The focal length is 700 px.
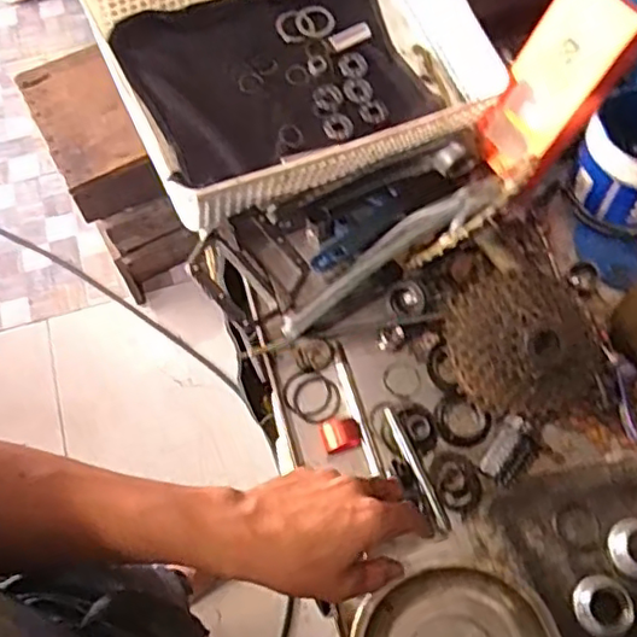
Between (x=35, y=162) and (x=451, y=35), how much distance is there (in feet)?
4.066

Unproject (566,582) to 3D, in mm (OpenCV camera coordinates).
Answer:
(195, 208, 548)

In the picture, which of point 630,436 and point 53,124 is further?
point 53,124

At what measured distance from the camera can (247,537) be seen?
1.414 ft

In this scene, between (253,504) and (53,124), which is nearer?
(253,504)

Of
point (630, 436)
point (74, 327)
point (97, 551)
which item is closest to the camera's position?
point (97, 551)

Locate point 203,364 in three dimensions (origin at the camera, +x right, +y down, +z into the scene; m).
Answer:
(-0.256, 0.103, 1.548)

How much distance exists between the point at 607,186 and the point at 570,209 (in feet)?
0.195

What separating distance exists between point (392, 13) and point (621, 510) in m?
0.541

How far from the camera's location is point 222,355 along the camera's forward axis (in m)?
1.546

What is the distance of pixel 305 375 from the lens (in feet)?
2.029

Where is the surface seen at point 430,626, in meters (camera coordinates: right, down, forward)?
(0.087, 0.242, 0.545)

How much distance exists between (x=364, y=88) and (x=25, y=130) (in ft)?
4.513

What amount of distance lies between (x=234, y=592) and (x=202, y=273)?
0.943m

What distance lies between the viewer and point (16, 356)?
1583mm

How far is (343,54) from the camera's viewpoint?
0.712 meters

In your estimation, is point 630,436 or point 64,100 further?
point 64,100

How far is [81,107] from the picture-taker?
1.307 m

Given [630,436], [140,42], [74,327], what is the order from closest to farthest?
1. [630,436]
2. [140,42]
3. [74,327]

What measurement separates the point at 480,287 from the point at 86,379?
1194 mm

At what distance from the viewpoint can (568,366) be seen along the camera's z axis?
1.892ft

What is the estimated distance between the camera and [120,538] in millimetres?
417

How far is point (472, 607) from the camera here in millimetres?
540
